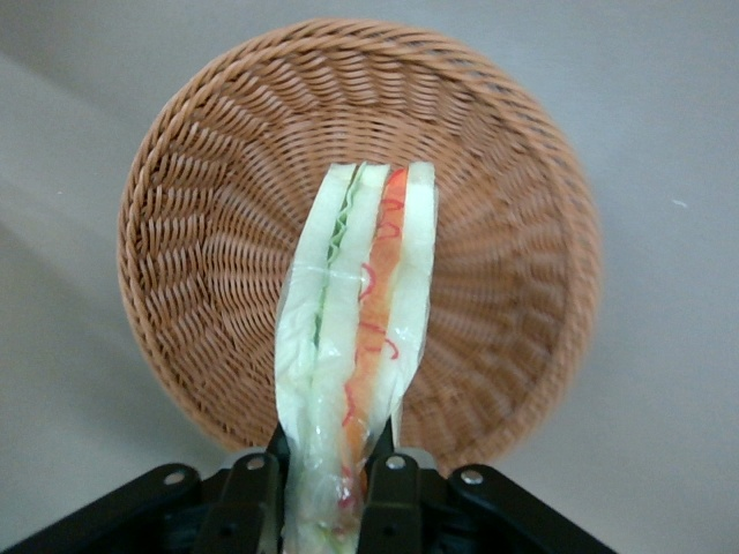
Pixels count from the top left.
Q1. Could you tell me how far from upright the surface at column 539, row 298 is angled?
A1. 31°.

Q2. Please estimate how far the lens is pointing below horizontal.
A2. 74°.

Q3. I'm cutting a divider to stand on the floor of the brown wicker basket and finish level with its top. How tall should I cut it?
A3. 44mm.

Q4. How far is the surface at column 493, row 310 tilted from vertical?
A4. 79°.

